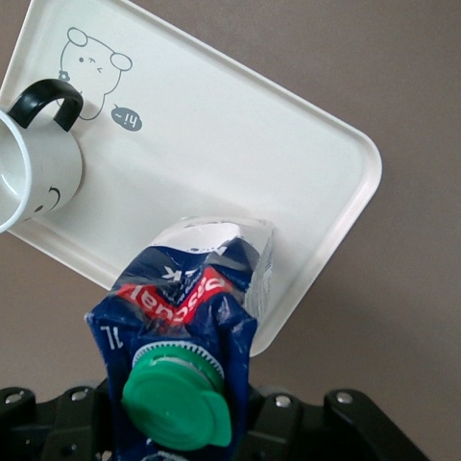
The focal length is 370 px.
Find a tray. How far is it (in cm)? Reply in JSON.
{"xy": [184, 133], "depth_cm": 30.7}
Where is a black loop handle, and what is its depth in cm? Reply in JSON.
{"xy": [47, 90], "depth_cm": 24.9}
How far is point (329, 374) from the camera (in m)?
0.339
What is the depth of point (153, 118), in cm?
30.8
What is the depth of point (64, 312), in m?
0.364
